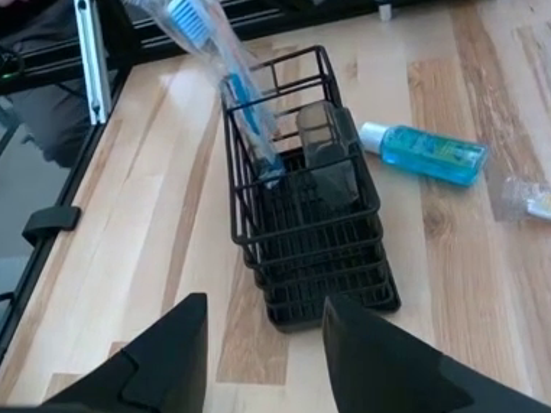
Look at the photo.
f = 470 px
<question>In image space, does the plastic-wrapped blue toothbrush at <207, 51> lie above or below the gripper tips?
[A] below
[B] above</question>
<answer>B</answer>
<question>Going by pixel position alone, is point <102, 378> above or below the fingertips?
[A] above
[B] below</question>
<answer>B</answer>
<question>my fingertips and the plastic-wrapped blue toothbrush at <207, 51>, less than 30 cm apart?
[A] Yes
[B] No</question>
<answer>A</answer>
